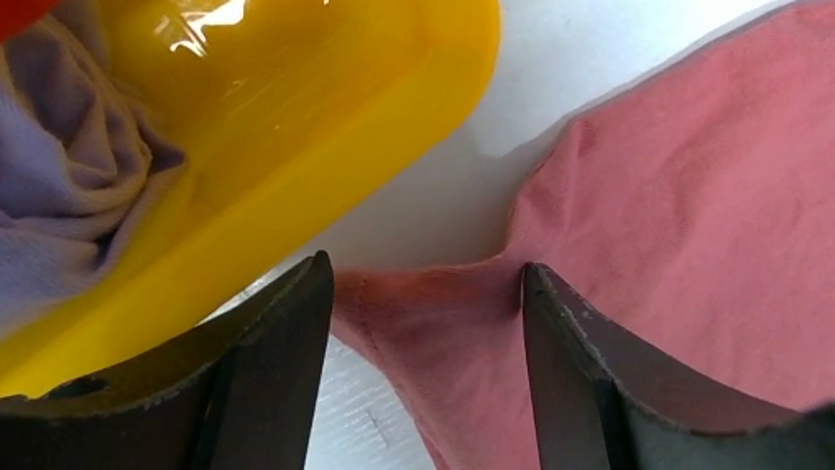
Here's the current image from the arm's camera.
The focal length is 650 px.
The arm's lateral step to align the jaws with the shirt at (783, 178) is 10.2 cm right.
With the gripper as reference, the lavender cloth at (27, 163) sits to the left.
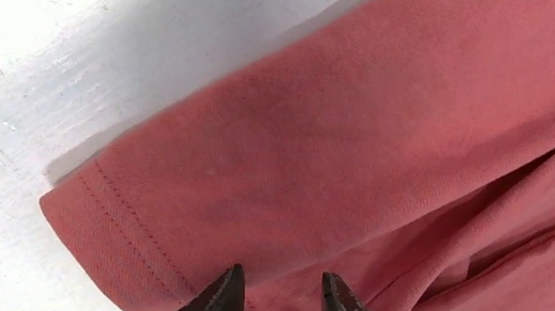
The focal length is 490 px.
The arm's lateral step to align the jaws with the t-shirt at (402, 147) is 3.9 cm right.
